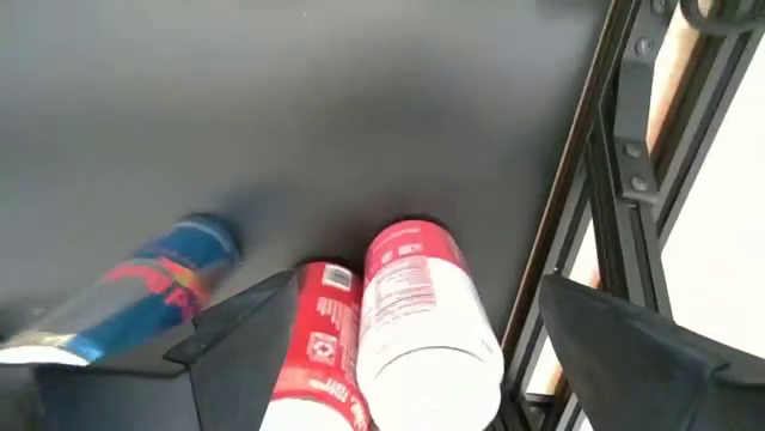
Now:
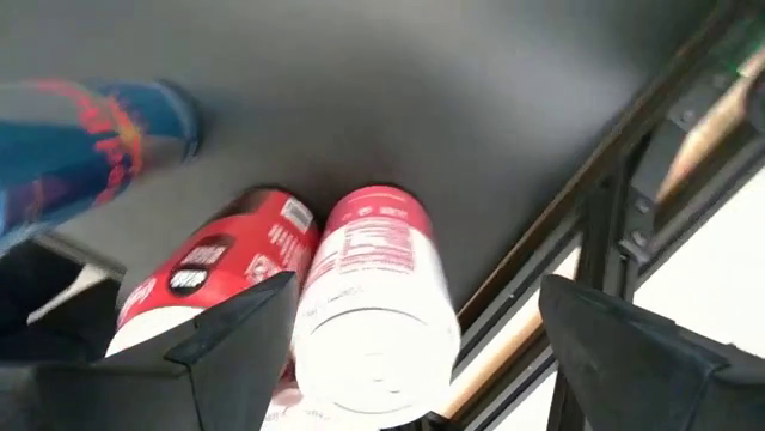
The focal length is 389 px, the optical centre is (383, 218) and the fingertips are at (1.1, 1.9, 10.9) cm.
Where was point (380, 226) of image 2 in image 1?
[400, 270]
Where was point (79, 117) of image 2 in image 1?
[146, 286]
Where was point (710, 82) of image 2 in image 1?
[651, 5]
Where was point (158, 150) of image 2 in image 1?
[211, 275]
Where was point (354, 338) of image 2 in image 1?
[407, 378]
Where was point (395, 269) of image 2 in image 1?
[419, 310]
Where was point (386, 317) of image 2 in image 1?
[426, 356]
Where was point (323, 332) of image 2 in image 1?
[381, 381]
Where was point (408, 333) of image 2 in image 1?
[448, 365]
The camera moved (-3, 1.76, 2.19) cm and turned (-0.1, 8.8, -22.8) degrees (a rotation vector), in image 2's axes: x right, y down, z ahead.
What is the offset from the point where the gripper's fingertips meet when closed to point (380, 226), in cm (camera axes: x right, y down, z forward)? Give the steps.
Match in image 1: (400, 270)
Lens distortion: small
Without the rotation = (400, 270) rotated by (0.1, -8.8, 22.8) degrees = (320, 261)
Parallax in x = 320 - 380 = -60 px
Pixels from centre = 320 - 383 = -63 px
Depth = (focal length * move right - pixels from centre * move ahead) / parallax = (389 * (-3) - (-63) * 2.19) / (-60) = (-1167 - (-137.97)) / (-60) = -1029.03 / (-60) = 17.2 cm
Right of the camera = (x - centre x) * depth / focal length = (380 - 383) * 17.2 / 389 = -0.1 cm
Down from the camera = (y - centre y) * depth / focal length = (226 - 218) * 17.2 / 389 = 0.4 cm
Offset = (right, down, depth) - fingertips = (-0.1, 0.4, 17.2) - (1.1, 1.9, 10.9) = (-1.2, -1.5, 6.3) cm
Between the fingers? no
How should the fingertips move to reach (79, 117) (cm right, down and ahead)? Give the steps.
Match in image 1: (146, 286)
Lens distortion: small
Without the rotation = (146, 286) rotated by (0.1, -8.8, 22.8) degrees = (47, 172)
Parallax in y = 172 - 117 = 55 px
Pixels from centre = 172 - 218 = -46 px
Depth = (focal length * move down - pixels from centre * move ahead) / parallax = (389 * 1.76 - (-46) * 2.19) / 55 = (684.64 - (-100.74)) / 55 = 785.38 / 55 = 14.3 cm
Right of the camera = (x - centre x) * depth / focal length = (79 - 383) * 14.3 / 389 = -11.2 cm
Down from the camera = (y - centre y) * depth / focal length = (117 - 218) * 14.3 / 389 = -3.7 cm
Offset = (right, down, depth) - fingertips = (-11.2, -3.7, 14.3) - (1.1, 1.9, 10.9) = (-12.3, -5.6, 3.4) cm
Between the fingers? no
